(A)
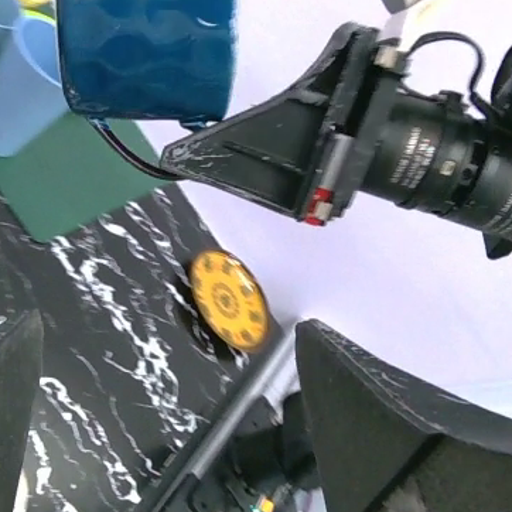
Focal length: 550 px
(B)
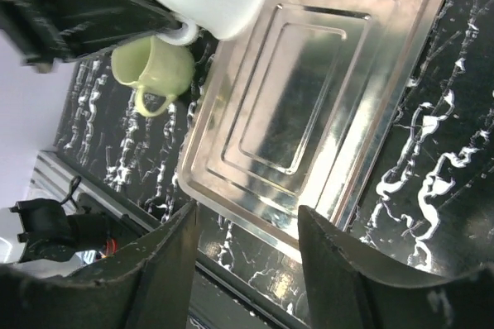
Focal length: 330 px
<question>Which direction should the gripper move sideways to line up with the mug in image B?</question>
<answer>left</answer>
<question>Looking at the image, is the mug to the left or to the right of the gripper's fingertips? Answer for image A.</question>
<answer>left</answer>
